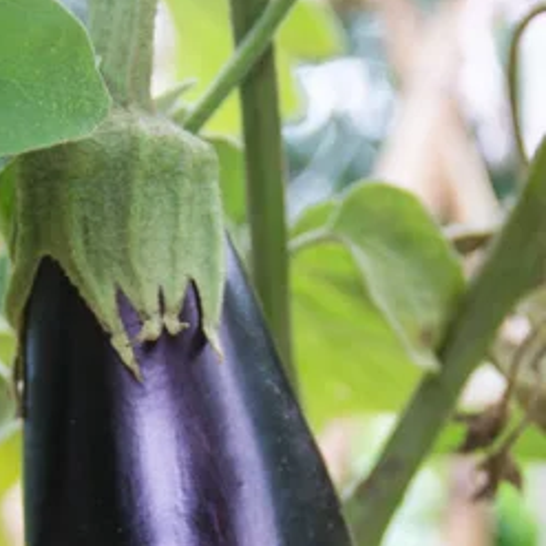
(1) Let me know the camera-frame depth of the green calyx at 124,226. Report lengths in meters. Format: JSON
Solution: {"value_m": 0.561}
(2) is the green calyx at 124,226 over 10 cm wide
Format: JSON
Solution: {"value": false}
